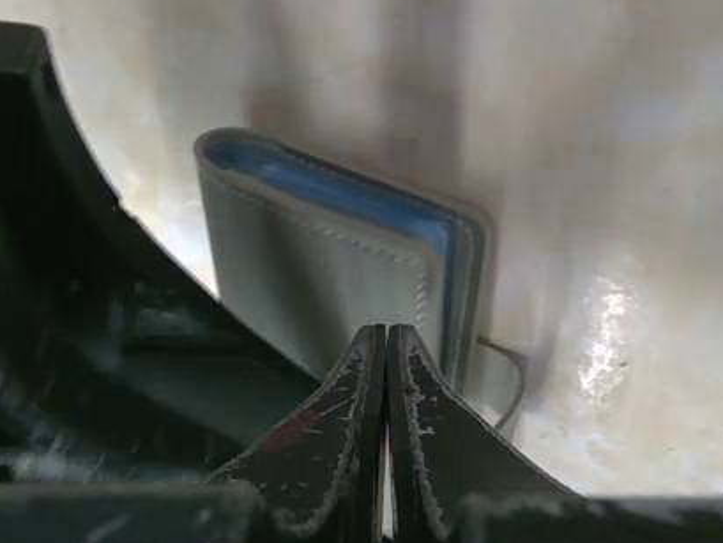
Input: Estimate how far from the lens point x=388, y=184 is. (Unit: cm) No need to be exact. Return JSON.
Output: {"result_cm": 18}
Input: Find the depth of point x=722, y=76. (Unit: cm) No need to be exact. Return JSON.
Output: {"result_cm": 12}
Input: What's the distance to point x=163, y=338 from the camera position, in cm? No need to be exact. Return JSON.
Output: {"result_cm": 17}
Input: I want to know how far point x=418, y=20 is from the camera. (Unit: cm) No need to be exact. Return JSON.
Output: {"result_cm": 15}
